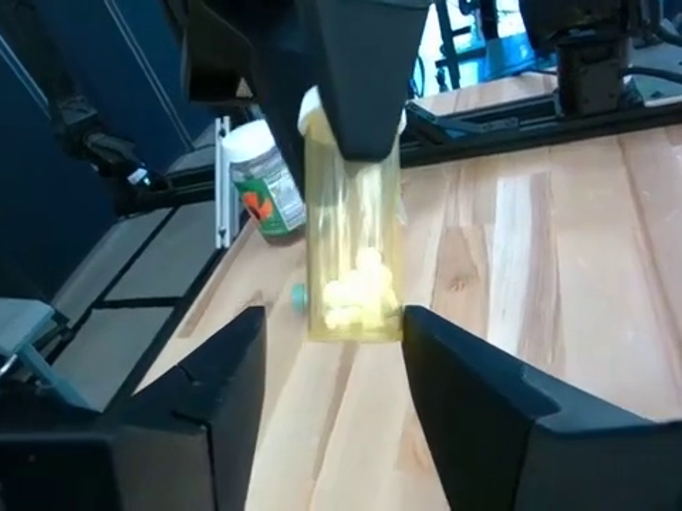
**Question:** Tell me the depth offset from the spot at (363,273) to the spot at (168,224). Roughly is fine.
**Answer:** Roughly 245 centimeters.

